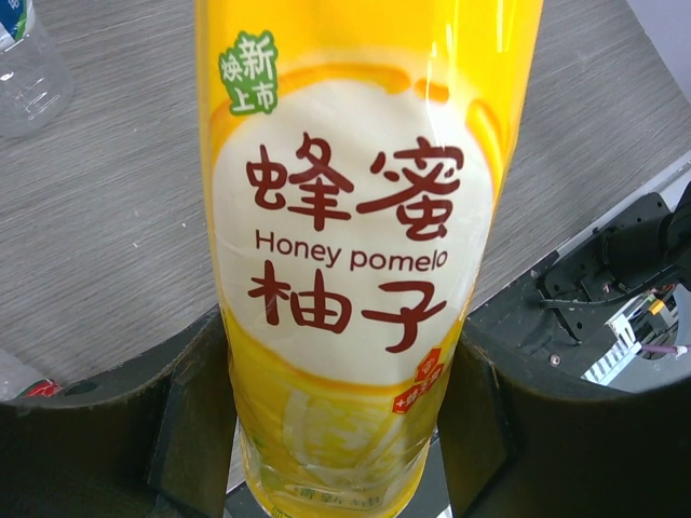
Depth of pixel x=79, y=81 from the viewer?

Estimated at 29.8 cm.

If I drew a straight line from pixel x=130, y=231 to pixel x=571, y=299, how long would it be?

Looks like 37.2 cm.

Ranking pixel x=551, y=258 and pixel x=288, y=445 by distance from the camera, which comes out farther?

Pixel x=551, y=258 is more distant.

